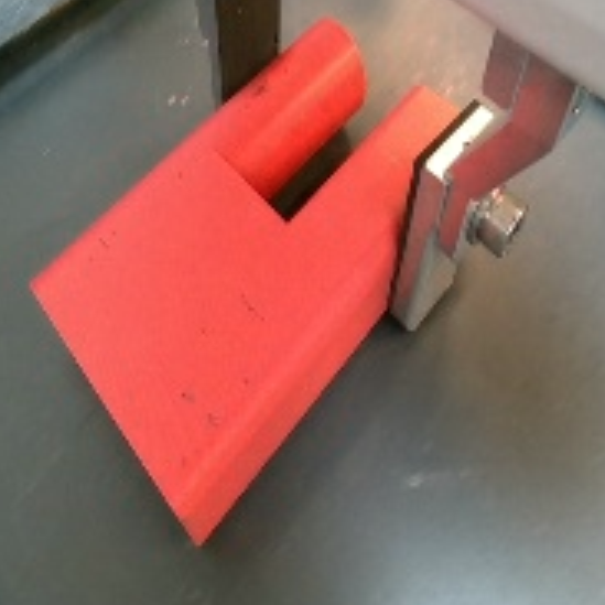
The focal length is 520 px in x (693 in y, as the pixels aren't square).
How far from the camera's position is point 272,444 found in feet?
0.406

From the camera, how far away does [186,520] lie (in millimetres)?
110

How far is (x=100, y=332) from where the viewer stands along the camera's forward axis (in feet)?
0.399

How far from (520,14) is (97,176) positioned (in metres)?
0.137

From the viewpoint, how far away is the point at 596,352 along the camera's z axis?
13.4 cm

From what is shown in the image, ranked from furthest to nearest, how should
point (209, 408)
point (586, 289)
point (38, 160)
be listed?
point (38, 160)
point (586, 289)
point (209, 408)

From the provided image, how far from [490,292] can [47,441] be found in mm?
120

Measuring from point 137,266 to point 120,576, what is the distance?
5.5 cm

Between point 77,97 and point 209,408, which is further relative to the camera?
point 77,97

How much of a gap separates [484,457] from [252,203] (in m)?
0.074

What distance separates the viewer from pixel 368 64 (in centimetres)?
18.1

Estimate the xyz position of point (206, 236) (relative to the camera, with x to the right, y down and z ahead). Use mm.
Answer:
(-24, -13, 132)

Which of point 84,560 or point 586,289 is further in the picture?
point 586,289

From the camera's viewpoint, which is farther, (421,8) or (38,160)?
(421,8)

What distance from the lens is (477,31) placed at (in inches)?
7.34

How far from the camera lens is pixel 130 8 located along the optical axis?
0.655 feet

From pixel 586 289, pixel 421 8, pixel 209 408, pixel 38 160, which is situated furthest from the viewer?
pixel 421 8

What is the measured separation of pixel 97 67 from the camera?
0.186 metres

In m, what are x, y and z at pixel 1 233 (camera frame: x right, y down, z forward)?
(-0.092, -0.016, 0.156)

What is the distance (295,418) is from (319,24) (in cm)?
9.6

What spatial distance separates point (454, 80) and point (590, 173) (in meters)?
0.048

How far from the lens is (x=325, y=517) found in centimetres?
11.9

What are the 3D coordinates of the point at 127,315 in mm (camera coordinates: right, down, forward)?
(-42, 2, 123)
